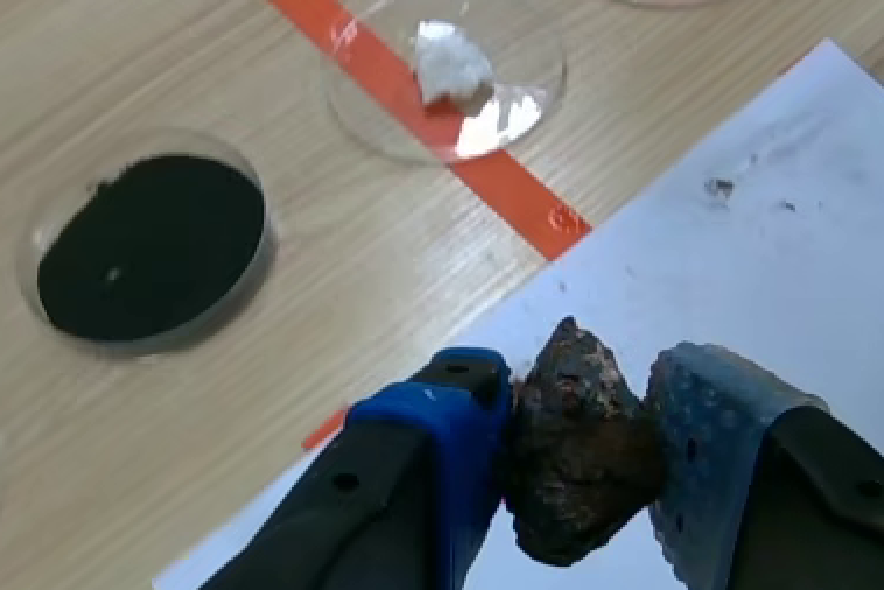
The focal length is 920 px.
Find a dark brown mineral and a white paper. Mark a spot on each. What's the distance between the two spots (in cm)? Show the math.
Dark brown mineral: pixel (577, 474), depth ≈ 13.9 cm
White paper: pixel (861, 281), depth ≈ 29.8 cm
Difference across the image ≈ 11.7 cm
Depth difference = 29.8 − 13.9 = 15.9 cm
Total distance = √(difference across the image² + depth difference²) = √(11.7² + 15.9²) = 19.7 cm
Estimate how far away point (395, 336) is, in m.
0.302
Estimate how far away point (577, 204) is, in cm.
31.9
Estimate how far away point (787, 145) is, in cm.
32.0
